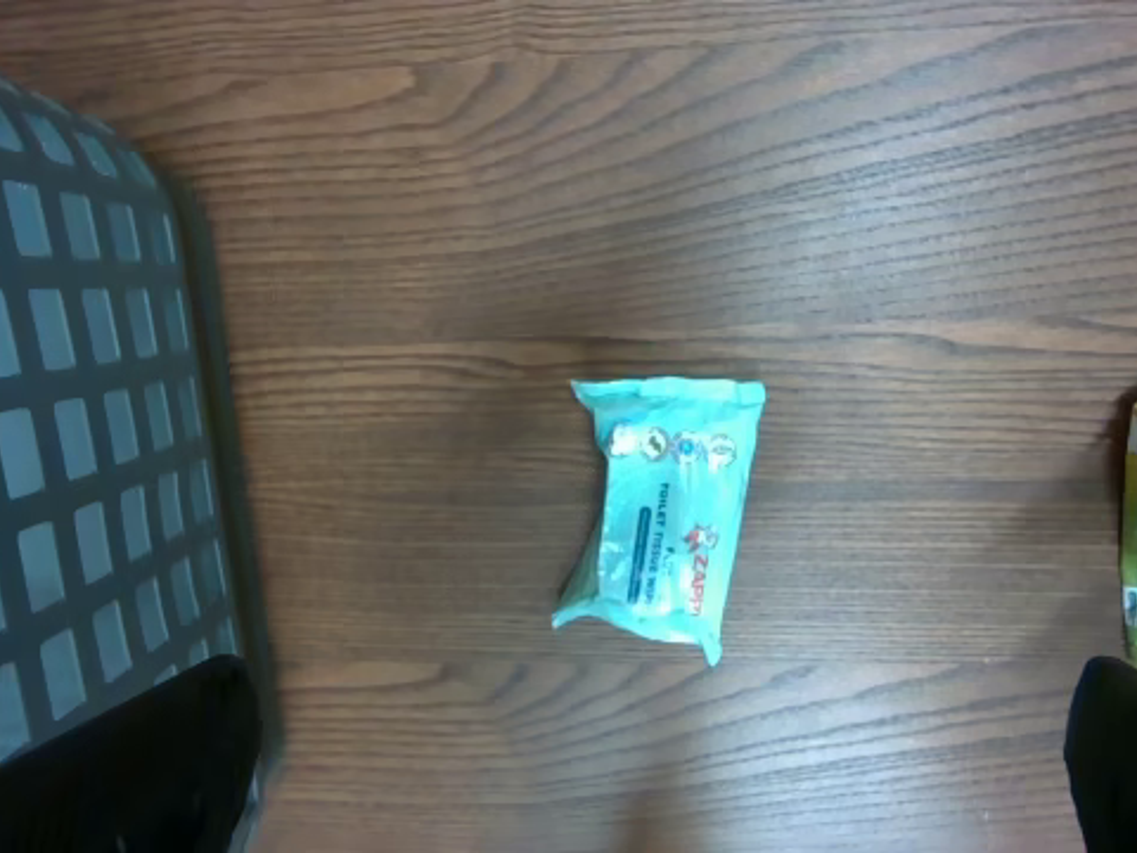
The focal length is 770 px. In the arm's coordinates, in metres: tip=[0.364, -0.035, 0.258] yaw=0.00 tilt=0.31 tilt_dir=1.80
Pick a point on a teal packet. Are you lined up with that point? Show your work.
Teal packet: at (676, 425)
Where the gripper would land: (690, 416)
Offset right in the picture ≈ -0.006 m
Offset up in the picture ≈ -0.004 m
Picture right, in the arm's axes = (cos(yaw), sin(yaw)) = (cos(0.00), sin(0.00)) = (1.000, 0.000)
Picture up, in the arm's axes = (-sin(yaw), cos(yaw)) = (0.000, 1.000)
Move = offset right · picture right + offset up · picture up = -0.006 · (1.000, 0.000) + (-0.004) · (0.000, 1.000) = (-0.006, -0.004) m
Goal = tip + move = (0.364, -0.035) + (-0.006, -0.004) = (0.358, -0.039) m
Distance to move = √((-0.006)² + (-0.004)²) = 0.007 m
Lined up (within 0.02 m)? 0.007 < 0.02, so yes
